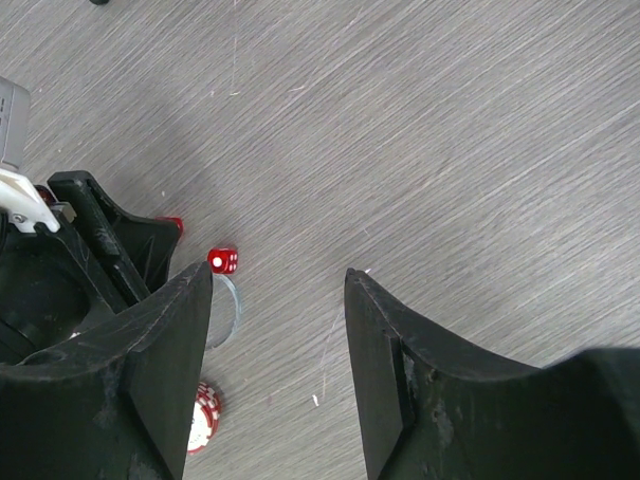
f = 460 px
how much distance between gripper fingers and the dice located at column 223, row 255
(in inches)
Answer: 7.4 inches away.
